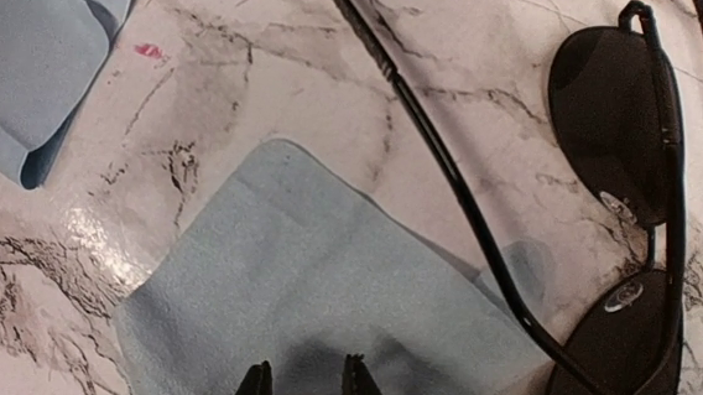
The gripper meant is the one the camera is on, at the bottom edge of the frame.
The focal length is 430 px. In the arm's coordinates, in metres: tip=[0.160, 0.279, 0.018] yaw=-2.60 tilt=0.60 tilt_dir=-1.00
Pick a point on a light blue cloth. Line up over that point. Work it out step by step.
Light blue cloth: pixel (326, 294)
Spot straight below the gripper: (307, 374)
Offset right in the picture ≈ 0.004 m
Offset up in the picture ≈ 0.021 m
Picture right, in the arm's axes = (cos(yaw), sin(yaw)) = (cos(-2.60), sin(-2.60)) = (-0.857, -0.516)
Picture up, in the arm's axes = (-sin(yaw), cos(yaw)) = (0.516, -0.857)
Move = offset right × picture right + offset up × picture up = 0.004 × (-0.857, -0.516) + 0.021 × (0.516, -0.857) = (0.007, -0.020) m
New position = tip + move = (0.160, 0.279) + (0.007, -0.020) = (0.167, 0.259) m
Distance to move = √(0.007² + (-0.020)²) = 0.021 m
Already lined up (within 0.02 m)? 0.021 ≥ 0.02, so no
